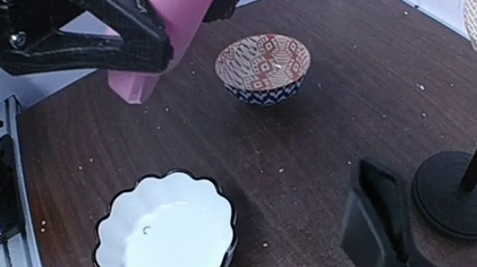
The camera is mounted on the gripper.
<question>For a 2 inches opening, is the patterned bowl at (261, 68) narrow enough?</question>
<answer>no</answer>
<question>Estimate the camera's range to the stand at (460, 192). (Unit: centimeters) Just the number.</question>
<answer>36.7</answer>
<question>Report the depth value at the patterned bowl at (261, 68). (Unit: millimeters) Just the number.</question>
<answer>505</answer>
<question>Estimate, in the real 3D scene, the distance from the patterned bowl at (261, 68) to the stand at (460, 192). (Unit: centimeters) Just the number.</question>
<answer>30.3</answer>
